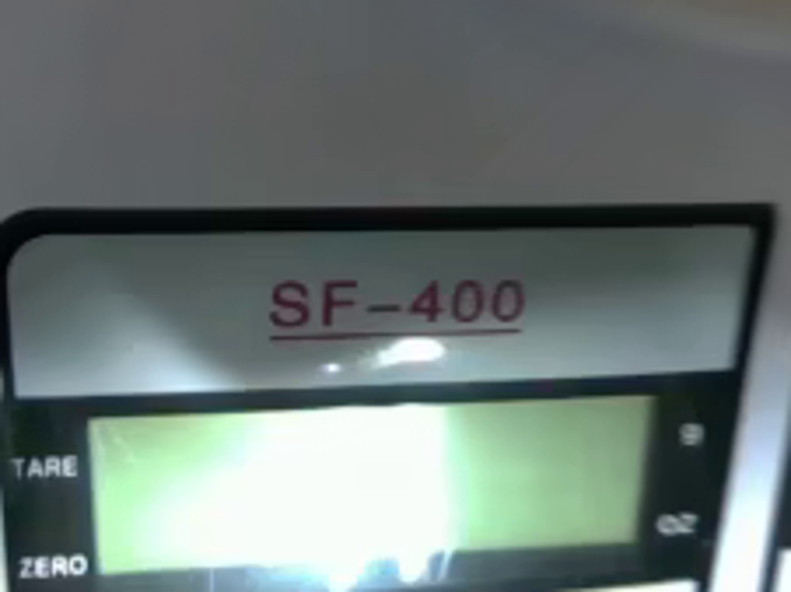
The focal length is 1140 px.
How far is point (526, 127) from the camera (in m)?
0.10
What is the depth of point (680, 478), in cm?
11.1
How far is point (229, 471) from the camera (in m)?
0.10
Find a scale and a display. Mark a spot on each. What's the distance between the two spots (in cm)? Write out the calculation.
Scale: pixel (526, 317), depth ≈ 10.1 cm
Display: pixel (341, 492), depth ≈ 10.4 cm
Gap in the image plane ≈ 2.3 cm
Depth gap = 10.4 - 10.1 = 0.3 cm
Total distance = √(gap in the image plane² + depth gap²) = √(2.3² + 0.3²) = 2.3 cm
